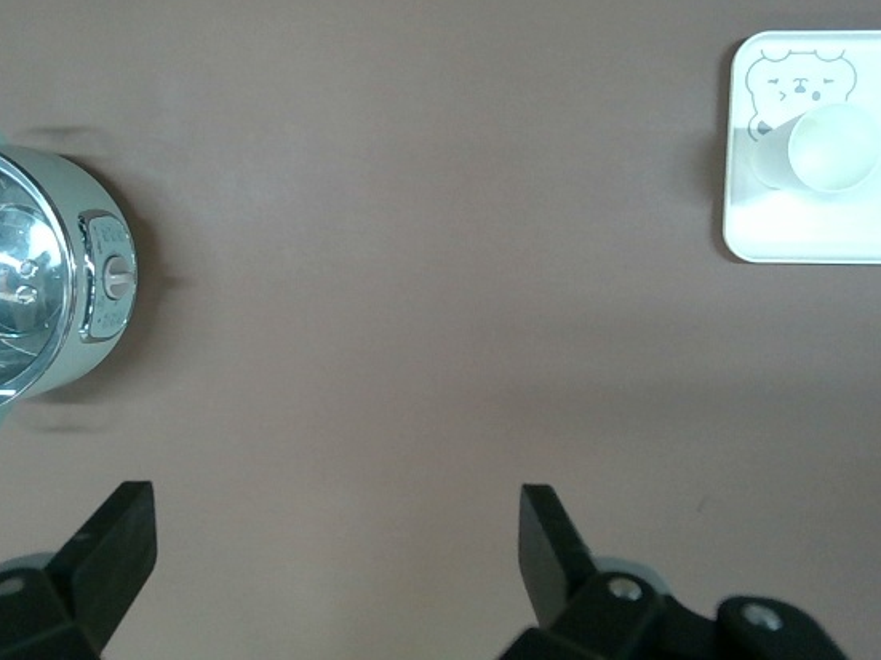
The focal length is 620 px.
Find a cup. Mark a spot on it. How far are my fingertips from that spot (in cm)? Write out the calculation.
Where the fingertips would meet: at (337, 517), depth ~ 16.4 cm
Cup: at (824, 152), depth ~ 57.7 cm
Ahead = object depth - fingertip depth = 57.7 - 16.4 = 41.3 cm
Right of the fingertips ~ 43.1 cm
Down from the fingertips ~ -18.5 cm
Distance = sqrt(ahead**2 + right**2 + down**2) = sqrt(41.3**2 + 43.1**2 + (-18.5)**2) = 62.5 cm
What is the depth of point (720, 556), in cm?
63.5
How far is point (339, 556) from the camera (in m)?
0.660
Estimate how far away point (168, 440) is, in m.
0.662
